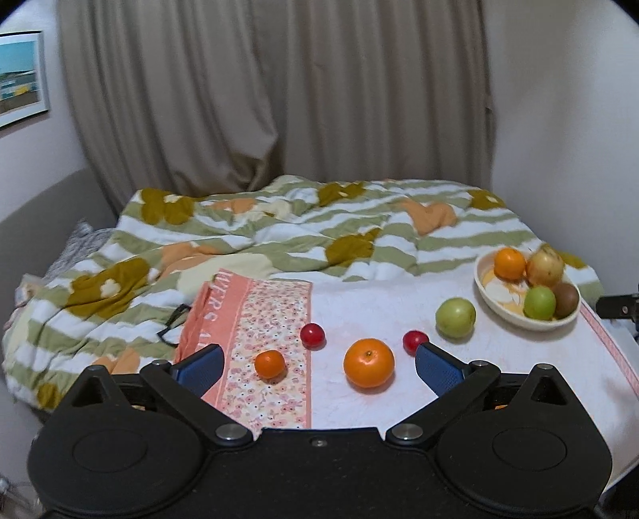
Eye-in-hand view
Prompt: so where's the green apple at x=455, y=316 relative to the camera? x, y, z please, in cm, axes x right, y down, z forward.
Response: (17.2, 4.8, 34.9)

